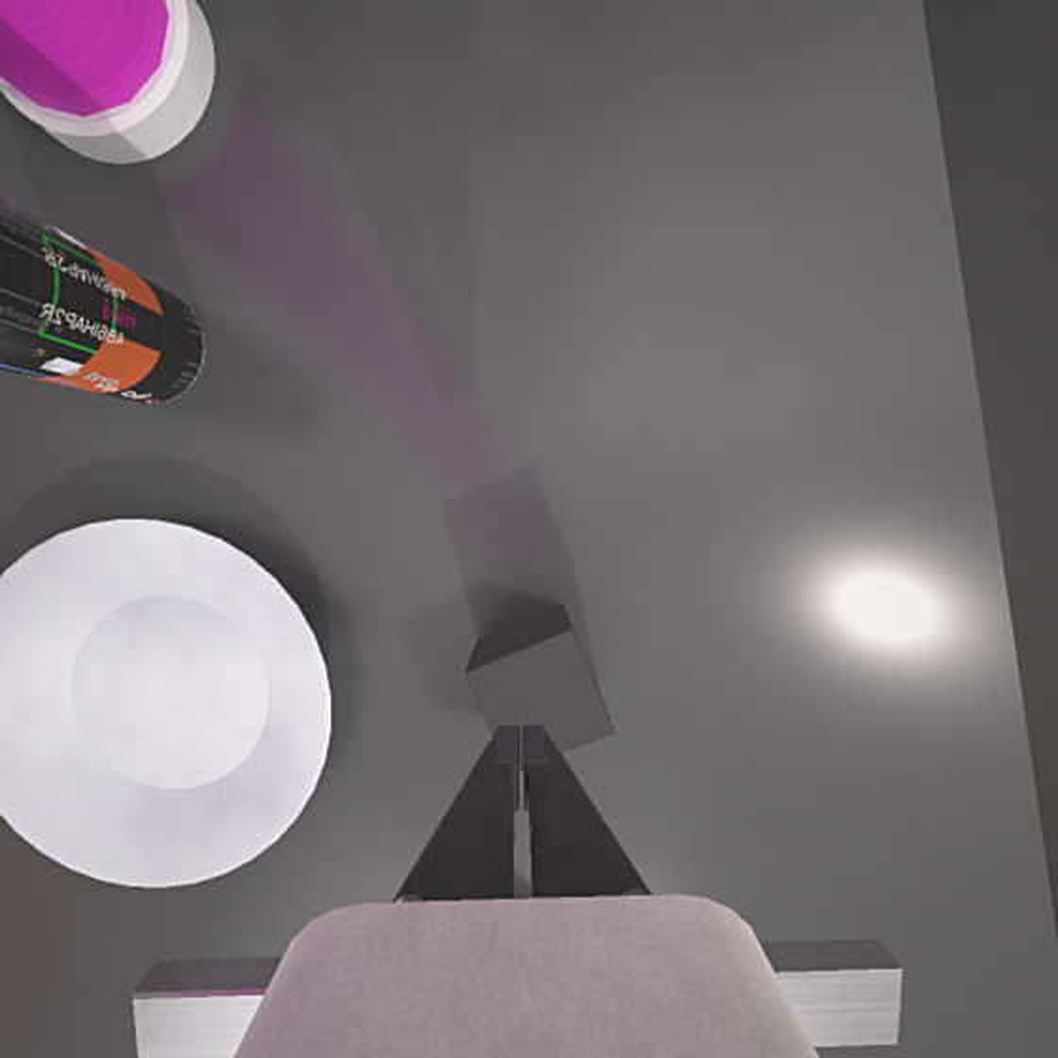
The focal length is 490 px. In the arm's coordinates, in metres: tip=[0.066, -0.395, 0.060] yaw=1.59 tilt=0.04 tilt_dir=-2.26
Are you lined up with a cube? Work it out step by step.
Cube: at (539, 681)
Where the gripper would land: (523, 694)
Gap right in the picture ~ 0.006 m
Gap up in the picture ~ 0.006 m
Picture right, in the arm's axes = (cos(yaw), sin(yaw)) = (cos(1.59), sin(1.59)) = (-0.019, 1.000)
Picture up, in the arm's axes = (-sin(yaw), cos(yaw)) = (-1.000, -0.019)
Move = gap right * picture right + gap up * picture up = 0.006 * (-0.019, 1.000) + 0.006 * (-1.000, -0.019) = (-0.006, 0.006) m
Goal = tip + move = (0.066, -0.395) + (-0.006, 0.006) = (0.060, -0.389) m
Distance to move = sqrt((-0.006)**2 + 0.006**2) = 0.008 m
Lined up (within 0.02 m)? 0.008 < 0.02, so yes
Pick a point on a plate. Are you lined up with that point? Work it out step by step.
Plate: at (153, 703)
Where the gripper would land: (523, 694)
Gap right in the picture ~ -0.181 m
Gap up in the picture ~ -0.022 m
Picture right, in the arm's axes = (cos(yaw), sin(yaw)) = (cos(1.59), sin(1.59)) = (-0.019, 1.000)
Picture up, in the arm's axes = (-sin(yaw), cos(yaw)) = (-1.000, -0.019)
Move = gap right * picture right + gap up * picture up = -0.181 * (-0.019, 1.000) + (-0.022) * (-1.000, -0.019) = (0.025, -0.181) m
Goal = tip + move = (0.066, -0.395) + (0.025, -0.181) = (0.091, -0.576) m
Distance to move = sqrt(0.025**2 + (-0.181)**2) = 0.183 m
Lined up (within 0.02 m)? 0.183 >= 0.02, so no
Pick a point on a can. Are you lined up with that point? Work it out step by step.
Can: at (89, 318)
Where the gripper would land: (523, 694)
Gap right in the picture ~ -0.149 m
Gap up in the picture ~ 0.141 m
Picture right, in the arm's axes = (cos(yaw), sin(yaw)) = (cos(1.59), sin(1.59)) = (-0.019, 1.000)
Picture up, in the arm's axes = (-sin(yaw), cos(yaw)) = (-1.000, -0.019)
Move = gap right * picture right + gap up * picture up = -0.149 * (-0.019, 1.000) + 0.141 * (-1.000, -0.019) = (-0.138, -0.152) m
Goal = tip + move = (0.066, -0.395) + (-0.138, -0.152) = (-0.072, -0.547) m
Distance to move = sqrt((-0.138)**2 + (-0.152)**2) = 0.205 m
Lined up (within 0.02 m)? 0.205 >= 0.02, so no
